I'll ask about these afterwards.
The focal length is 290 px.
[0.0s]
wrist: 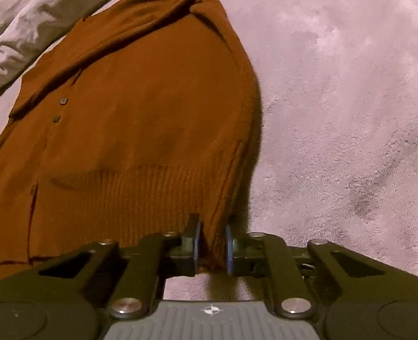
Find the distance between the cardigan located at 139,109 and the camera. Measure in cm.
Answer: 22.0 centimeters
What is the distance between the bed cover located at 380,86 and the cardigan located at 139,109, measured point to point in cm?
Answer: 17.5 centimeters
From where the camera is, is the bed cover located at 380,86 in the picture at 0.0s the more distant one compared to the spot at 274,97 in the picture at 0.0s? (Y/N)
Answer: N
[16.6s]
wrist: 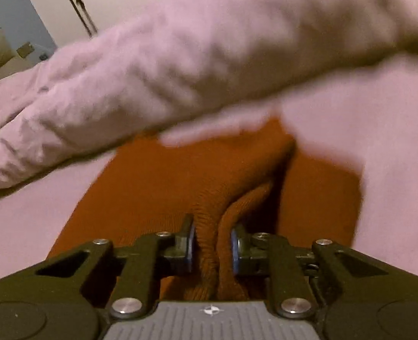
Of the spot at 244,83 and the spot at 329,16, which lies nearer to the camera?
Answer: The spot at 329,16
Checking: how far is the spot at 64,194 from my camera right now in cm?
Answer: 43.3 centimeters
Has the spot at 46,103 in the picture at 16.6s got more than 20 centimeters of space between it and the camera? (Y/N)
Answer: Y
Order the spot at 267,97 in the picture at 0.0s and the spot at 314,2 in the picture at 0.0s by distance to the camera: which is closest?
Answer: The spot at 267,97 in the picture at 0.0s
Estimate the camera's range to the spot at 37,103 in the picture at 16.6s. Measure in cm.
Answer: 48.3 centimeters
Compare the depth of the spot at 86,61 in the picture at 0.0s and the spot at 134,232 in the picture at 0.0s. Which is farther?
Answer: The spot at 86,61 in the picture at 0.0s
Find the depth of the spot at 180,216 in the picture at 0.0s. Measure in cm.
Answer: 16.6 centimeters
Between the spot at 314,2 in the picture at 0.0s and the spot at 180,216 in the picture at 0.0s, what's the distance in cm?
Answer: 20.1 centimeters
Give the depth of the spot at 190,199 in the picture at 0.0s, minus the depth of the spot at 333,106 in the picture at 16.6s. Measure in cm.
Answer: -13.2 centimeters
